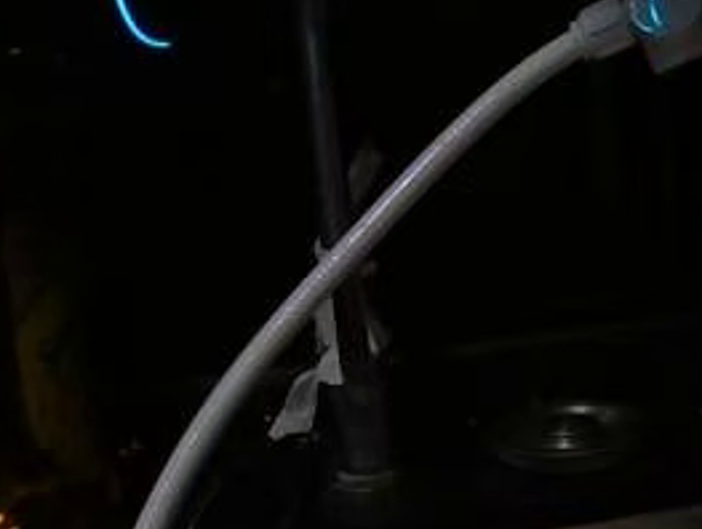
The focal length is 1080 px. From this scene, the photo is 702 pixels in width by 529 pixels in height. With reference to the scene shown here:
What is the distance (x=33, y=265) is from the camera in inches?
18.96

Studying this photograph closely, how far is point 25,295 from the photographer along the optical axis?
0.479 m

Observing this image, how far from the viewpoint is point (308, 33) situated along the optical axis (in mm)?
478

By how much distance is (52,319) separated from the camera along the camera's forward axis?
48.9cm

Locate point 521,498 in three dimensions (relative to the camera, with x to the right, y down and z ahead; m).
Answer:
(0.078, 0.105, 0.485)

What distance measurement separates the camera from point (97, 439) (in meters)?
0.516

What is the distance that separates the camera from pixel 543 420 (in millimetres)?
539

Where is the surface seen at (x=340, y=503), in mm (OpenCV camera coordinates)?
(-4, 110, 504)

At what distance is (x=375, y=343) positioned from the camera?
48.5cm

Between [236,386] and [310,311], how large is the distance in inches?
1.48

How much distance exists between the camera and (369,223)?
1.297ft

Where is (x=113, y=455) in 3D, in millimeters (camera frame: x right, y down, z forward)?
(-113, 91, 530)

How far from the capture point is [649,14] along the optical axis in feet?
1.251
